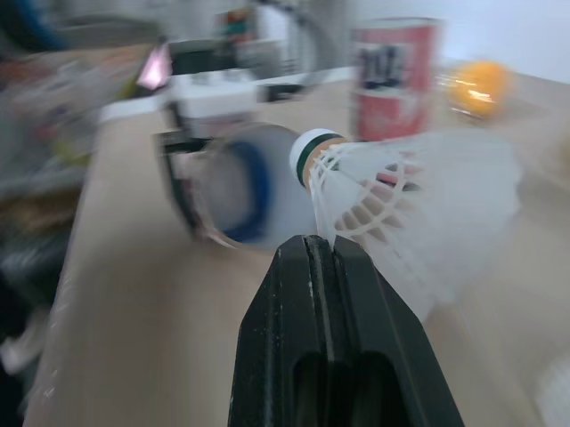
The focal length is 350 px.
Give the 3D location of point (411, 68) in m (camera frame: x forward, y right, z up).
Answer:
(0.290, 0.103, 0.122)

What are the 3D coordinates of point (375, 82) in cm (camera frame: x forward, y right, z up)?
(30.4, 7.6, 11.6)

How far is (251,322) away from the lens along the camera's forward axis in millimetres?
65

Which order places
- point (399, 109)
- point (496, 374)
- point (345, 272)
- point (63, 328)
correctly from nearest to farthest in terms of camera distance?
point (345, 272)
point (496, 374)
point (63, 328)
point (399, 109)

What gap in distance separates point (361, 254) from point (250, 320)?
2.8cm

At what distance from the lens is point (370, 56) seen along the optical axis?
0.297 metres

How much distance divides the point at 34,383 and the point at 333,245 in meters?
0.226

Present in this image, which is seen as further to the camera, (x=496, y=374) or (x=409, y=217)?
(x=496, y=374)

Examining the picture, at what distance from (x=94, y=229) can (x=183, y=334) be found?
0.175 metres

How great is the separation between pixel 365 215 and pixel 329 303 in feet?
0.236

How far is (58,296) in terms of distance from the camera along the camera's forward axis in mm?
270

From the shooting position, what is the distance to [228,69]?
0.835 feet

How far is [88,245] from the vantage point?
12.48 inches

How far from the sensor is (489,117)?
482mm

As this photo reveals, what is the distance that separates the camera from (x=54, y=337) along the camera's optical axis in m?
0.236

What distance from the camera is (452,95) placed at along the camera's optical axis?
0.511m

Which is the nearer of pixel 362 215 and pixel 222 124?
pixel 362 215
